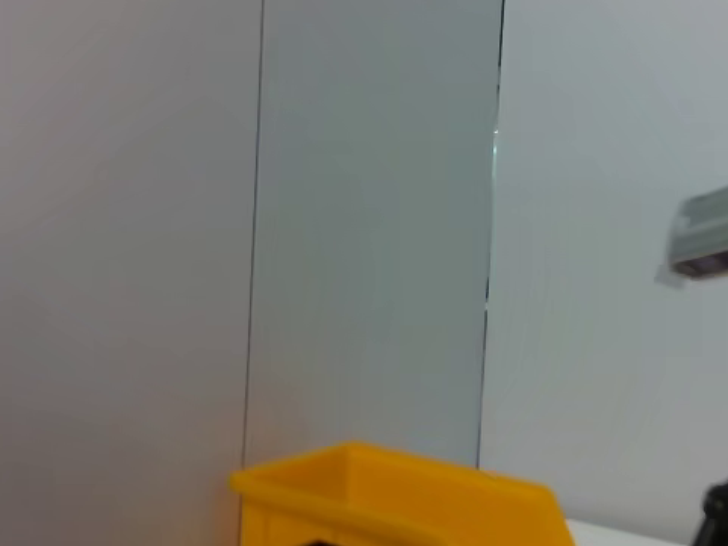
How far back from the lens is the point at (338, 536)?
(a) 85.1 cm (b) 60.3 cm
b
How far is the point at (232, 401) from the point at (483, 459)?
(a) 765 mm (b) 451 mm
b
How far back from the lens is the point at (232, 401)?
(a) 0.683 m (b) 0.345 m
a
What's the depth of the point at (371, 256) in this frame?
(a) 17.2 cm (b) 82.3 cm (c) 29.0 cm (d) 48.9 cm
b
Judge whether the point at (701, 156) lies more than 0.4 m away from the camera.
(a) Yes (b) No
a
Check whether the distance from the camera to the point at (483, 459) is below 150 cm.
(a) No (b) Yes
b
